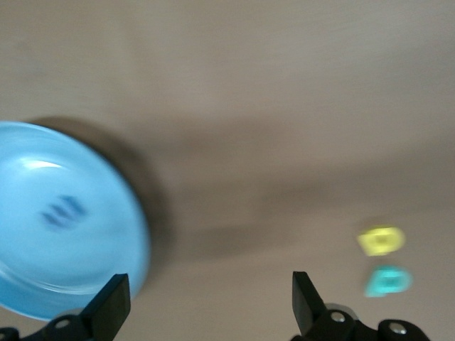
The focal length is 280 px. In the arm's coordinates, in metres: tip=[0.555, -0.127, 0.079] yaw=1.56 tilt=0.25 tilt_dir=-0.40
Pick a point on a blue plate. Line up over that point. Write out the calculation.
Blue plate: pixel (73, 224)
Going straight down, the gripper lands at: (227, 212)
Error right in the picture ≈ -0.146 m
Error up in the picture ≈ -0.014 m
Picture right, in the arm's axes = (cos(yaw), sin(yaw)) = (cos(1.56), sin(1.56)) = (0.011, 1.000)
Picture up, in the arm's axes = (-sin(yaw), cos(yaw)) = (-1.000, 0.011)
Move = error right × picture right + error up × picture up = -0.146 × (0.011, 1.000) + (-0.014) × (-1.000, 0.011) = (0.012, -0.146) m
Target = tip + move = (0.555, -0.127) + (0.012, -0.146) = (0.567, -0.273) m
Distance to move = √(0.012² + (-0.146)²) = 0.146 m
Lined up to begin with (within 0.02 m)? 0.146 ≥ 0.02, so no
